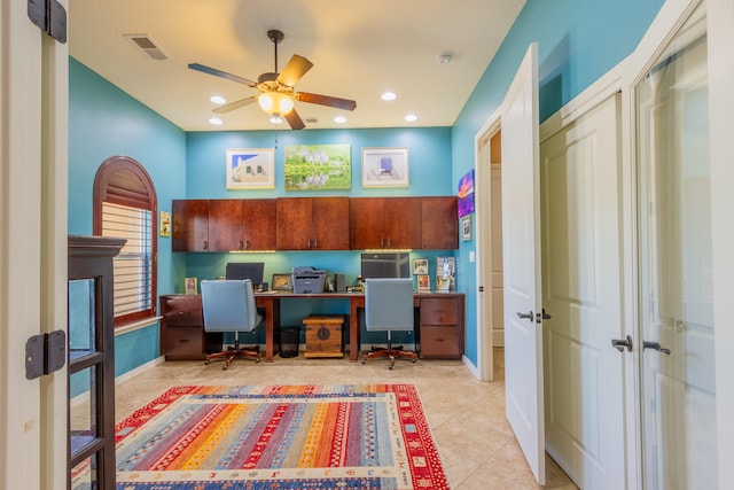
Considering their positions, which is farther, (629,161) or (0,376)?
(629,161)

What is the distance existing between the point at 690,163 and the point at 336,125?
3.80 metres

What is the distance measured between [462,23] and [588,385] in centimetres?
243

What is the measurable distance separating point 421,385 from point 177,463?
2017mm

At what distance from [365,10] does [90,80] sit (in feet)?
8.27

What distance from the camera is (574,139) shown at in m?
1.77

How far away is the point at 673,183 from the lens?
1.20 meters

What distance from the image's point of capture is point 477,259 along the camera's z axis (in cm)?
334

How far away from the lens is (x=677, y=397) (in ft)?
3.89

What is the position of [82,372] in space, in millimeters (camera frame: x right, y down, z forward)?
(-919, 410, 1103)

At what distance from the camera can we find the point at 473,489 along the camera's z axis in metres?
1.79

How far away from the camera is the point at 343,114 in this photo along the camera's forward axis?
401 centimetres

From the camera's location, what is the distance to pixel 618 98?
57.4 inches

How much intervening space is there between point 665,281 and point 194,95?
4023 millimetres

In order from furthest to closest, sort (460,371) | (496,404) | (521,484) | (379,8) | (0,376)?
1. (460,371)
2. (496,404)
3. (379,8)
4. (521,484)
5. (0,376)

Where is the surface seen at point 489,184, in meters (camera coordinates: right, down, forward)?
(1.18, -0.59, 3.29)

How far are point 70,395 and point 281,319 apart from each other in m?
3.55

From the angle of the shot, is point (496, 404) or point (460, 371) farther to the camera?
point (460, 371)

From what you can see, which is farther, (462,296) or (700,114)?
(462,296)

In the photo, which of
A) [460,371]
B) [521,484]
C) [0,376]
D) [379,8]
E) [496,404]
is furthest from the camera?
[460,371]

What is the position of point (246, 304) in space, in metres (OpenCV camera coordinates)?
(-1.30, 0.64, 3.66)

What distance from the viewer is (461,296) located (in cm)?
385

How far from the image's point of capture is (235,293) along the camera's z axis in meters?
3.62
